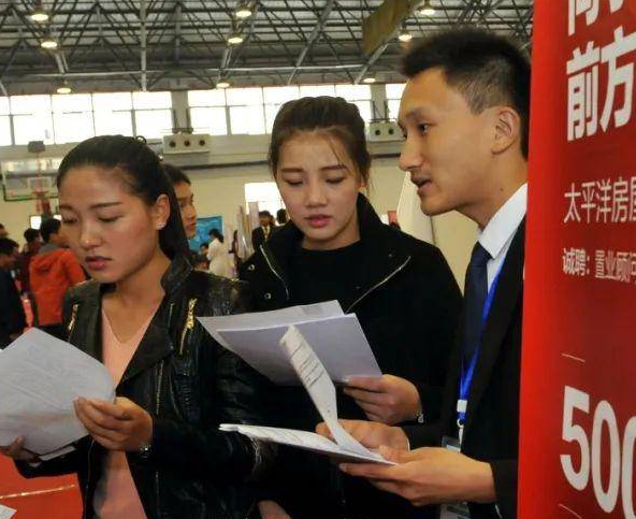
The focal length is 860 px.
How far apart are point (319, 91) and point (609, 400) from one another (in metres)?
19.9

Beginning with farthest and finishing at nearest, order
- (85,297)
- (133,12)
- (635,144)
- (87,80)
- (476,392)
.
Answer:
(87,80) > (133,12) > (85,297) > (476,392) > (635,144)

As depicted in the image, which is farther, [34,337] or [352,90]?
[352,90]

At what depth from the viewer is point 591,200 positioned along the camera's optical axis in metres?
0.82

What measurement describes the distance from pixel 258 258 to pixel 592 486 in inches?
47.2

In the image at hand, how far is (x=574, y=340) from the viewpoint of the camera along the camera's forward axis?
85cm

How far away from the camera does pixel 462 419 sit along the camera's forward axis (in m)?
1.30

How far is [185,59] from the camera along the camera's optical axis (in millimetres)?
20137

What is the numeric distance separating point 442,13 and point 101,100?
8.08m

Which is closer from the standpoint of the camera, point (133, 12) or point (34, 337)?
point (34, 337)

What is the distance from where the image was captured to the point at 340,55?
20056 millimetres

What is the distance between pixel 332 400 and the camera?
111cm

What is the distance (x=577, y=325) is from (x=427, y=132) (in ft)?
1.97

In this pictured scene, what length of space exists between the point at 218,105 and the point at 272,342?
20.1 m

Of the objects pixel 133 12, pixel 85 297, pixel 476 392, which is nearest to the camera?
pixel 476 392

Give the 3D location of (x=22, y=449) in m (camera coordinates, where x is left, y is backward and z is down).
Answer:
(0.53, -1.53, 0.34)

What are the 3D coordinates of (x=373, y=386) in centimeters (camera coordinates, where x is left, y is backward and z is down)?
(-10, -148, 22)

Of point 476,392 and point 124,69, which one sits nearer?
point 476,392

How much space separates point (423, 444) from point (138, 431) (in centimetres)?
53

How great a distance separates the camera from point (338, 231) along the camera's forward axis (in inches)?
70.5

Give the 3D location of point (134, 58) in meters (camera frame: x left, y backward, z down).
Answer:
(4.14, -19.80, -4.55)

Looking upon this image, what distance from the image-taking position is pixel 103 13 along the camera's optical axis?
54.1 ft

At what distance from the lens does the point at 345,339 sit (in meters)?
1.30
